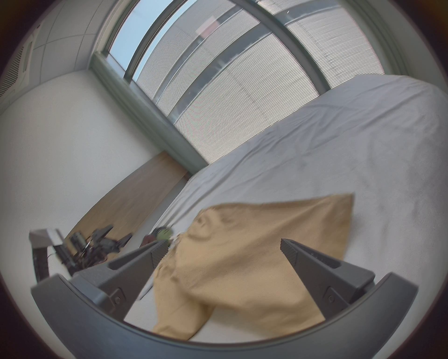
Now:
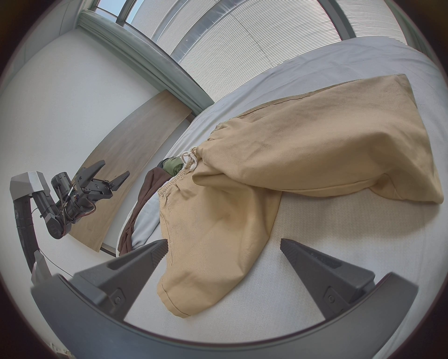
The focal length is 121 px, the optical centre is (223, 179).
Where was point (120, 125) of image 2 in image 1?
[122, 183]
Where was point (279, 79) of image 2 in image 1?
[252, 163]
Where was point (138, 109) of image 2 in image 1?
[139, 168]
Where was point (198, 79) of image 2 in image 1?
[193, 143]
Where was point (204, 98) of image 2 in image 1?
[198, 160]
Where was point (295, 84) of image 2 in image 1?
[259, 180]
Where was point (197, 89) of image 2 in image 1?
[191, 152]
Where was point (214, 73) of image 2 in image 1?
[206, 138]
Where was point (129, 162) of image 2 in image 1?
[128, 218]
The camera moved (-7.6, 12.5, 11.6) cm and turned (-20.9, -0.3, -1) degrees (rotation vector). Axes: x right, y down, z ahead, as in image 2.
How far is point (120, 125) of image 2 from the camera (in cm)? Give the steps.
Same point in image 1: (122, 183)
Lens distortion: too large to triangulate
Depth by eye ≈ 72.2 cm
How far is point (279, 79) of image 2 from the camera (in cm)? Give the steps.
Same point in image 1: (252, 163)
Lens distortion: too large to triangulate
Depth by eye ≈ 34.8 cm
